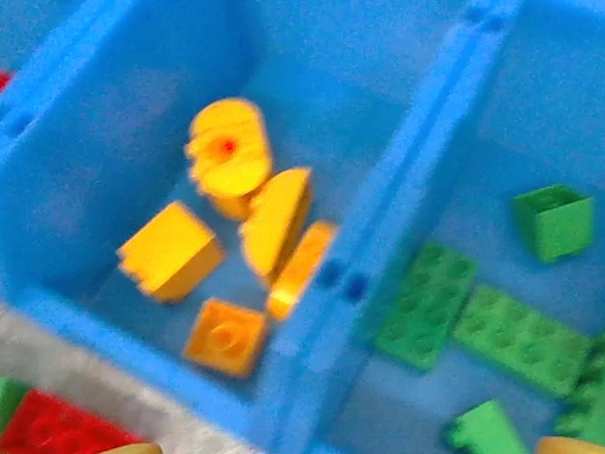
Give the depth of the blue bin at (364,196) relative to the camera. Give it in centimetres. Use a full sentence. The z-distance from the camera to the blue bin at (364,196) is 19.9 centimetres.
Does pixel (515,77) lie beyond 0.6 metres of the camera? no
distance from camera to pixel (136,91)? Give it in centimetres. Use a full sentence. The estimated depth of pixel (136,91) from the camera is 27.5 centimetres.
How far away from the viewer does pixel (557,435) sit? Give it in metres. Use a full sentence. The distance from the camera to pixel (557,435) is 0.249 metres.
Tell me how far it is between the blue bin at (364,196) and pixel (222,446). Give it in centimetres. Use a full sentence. A string stretched from the blue bin at (364,196) to pixel (222,446) would measure 15.8 centimetres.
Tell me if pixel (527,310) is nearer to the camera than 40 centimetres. yes
